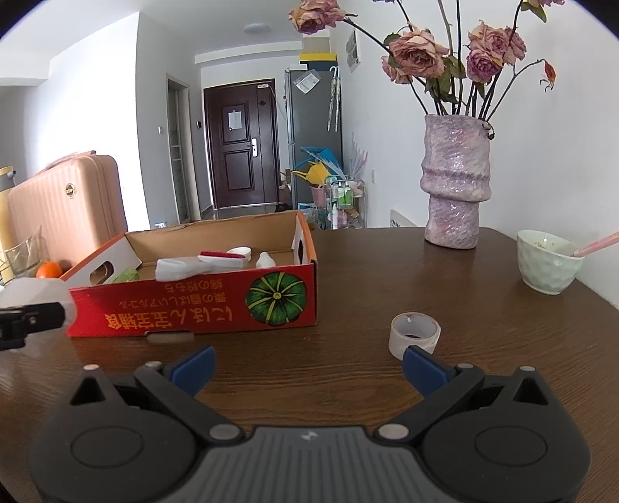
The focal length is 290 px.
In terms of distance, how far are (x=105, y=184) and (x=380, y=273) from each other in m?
0.559

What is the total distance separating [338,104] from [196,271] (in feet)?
9.697

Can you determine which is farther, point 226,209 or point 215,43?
point 226,209

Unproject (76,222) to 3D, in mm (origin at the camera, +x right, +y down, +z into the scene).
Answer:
(-462, -112, 420)

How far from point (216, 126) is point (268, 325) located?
478.8 centimetres

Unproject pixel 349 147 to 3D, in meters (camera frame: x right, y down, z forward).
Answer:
(0.351, -1.210, 2.436)

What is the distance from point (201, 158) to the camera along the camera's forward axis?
3.999 metres

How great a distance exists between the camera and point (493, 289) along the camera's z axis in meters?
0.341

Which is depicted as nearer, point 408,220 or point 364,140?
point 408,220

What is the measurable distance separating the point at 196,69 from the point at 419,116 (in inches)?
168.12

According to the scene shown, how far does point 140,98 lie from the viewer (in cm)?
204.8

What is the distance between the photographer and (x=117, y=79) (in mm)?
1803

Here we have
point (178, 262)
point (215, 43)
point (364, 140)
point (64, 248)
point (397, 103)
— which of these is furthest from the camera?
point (215, 43)

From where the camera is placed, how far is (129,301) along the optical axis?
25.6 cm

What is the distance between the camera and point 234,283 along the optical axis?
0.260m

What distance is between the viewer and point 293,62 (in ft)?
11.844

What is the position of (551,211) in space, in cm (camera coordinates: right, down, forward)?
(47.9, -13.5, 41.1)

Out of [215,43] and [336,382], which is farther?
[215,43]

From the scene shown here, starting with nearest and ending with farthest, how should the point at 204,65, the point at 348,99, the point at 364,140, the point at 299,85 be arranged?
the point at 364,140, the point at 348,99, the point at 299,85, the point at 204,65

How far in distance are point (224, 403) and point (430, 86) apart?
0.502m

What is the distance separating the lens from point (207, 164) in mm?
4289

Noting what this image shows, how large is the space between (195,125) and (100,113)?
74.73 inches

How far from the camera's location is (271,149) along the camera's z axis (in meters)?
4.317
